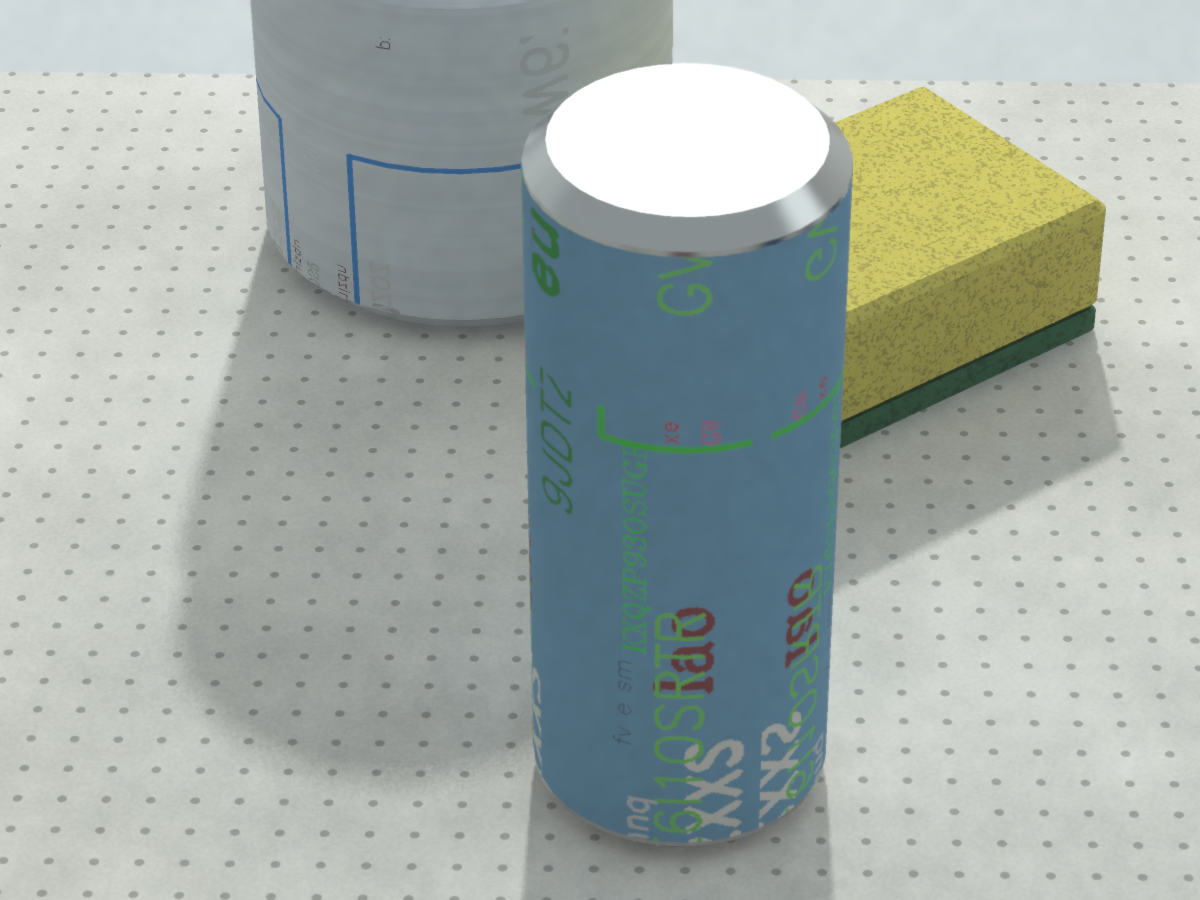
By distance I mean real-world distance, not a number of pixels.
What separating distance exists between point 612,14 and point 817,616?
0.536 feet

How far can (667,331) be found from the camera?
0.556 m

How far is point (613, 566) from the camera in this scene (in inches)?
23.14

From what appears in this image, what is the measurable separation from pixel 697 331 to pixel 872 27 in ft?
5.136

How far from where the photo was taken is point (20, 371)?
74.3 centimetres

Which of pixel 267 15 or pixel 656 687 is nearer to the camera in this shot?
pixel 656 687

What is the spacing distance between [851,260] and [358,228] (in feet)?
0.341

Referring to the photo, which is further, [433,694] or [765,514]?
[433,694]

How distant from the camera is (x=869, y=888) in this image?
2.034 feet

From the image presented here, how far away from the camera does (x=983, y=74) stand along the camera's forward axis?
80.87 inches

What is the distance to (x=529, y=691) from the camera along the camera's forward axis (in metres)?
0.662

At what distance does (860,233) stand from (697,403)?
168 millimetres

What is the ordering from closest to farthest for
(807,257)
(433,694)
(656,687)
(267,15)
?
1. (807,257)
2. (656,687)
3. (433,694)
4. (267,15)

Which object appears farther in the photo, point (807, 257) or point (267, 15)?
point (267, 15)

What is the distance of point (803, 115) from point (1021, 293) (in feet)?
0.558

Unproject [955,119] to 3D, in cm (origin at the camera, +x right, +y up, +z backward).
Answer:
(7.6, 7.1, -75.8)

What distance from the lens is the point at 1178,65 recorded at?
206.1 centimetres

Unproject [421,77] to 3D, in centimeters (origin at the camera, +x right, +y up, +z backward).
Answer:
(-3.6, 7.5, -71.1)

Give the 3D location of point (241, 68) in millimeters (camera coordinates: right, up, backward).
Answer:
(-208, 222, -2063)

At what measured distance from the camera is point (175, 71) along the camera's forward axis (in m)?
2.060

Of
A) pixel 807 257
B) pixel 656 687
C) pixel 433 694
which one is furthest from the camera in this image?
pixel 433 694

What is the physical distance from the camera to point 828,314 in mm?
569

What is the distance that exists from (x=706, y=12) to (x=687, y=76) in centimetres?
154.5
